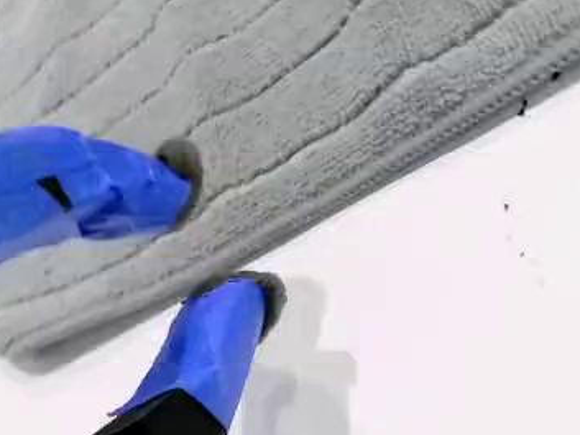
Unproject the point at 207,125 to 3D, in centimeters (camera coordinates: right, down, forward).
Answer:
(-2.0, -2.2, 18.1)

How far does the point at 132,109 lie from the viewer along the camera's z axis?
0.21m

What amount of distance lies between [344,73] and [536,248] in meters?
0.06

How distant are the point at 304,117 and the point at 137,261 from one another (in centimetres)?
5.6

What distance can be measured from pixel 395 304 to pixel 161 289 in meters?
0.07

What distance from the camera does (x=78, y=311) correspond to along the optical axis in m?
0.19

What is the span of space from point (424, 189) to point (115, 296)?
0.282ft

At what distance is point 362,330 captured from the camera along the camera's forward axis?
0.13 metres

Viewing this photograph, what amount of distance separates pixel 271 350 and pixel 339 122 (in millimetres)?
48

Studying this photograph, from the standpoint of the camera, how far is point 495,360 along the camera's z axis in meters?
0.11

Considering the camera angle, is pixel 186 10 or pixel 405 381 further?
pixel 186 10

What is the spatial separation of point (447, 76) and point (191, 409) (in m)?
0.08

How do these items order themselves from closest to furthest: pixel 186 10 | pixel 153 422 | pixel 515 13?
pixel 153 422 < pixel 515 13 < pixel 186 10

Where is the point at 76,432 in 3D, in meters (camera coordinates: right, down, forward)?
(-0.049, 0.049, 0.174)

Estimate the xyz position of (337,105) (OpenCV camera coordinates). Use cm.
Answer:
(1.0, -2.3, 15.5)

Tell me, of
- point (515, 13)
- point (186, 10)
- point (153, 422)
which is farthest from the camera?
point (186, 10)

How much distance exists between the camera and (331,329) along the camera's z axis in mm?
138

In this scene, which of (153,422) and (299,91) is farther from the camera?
(299,91)

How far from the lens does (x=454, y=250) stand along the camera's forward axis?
124 millimetres

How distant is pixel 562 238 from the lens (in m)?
0.11

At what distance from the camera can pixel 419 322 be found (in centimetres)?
12.4

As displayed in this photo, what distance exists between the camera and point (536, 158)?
12.0 centimetres
